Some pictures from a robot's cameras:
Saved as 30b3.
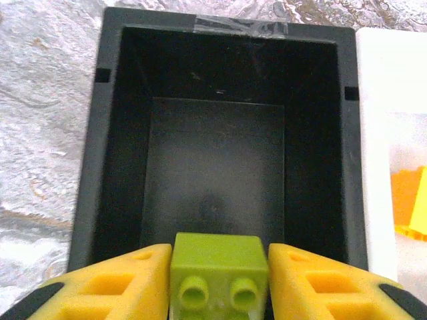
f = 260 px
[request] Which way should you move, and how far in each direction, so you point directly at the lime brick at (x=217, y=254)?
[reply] Left 1 millimetre; up 8 millimetres.
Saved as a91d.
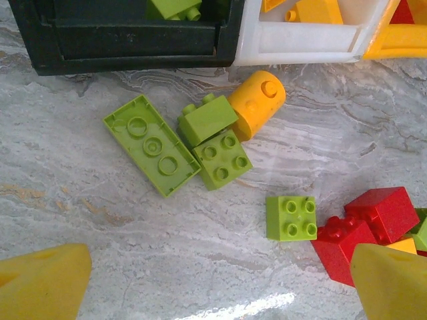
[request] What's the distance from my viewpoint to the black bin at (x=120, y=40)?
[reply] Around 149 millimetres.
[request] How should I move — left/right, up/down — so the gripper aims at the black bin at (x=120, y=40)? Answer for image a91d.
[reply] Left 58 millimetres; up 70 millimetres.
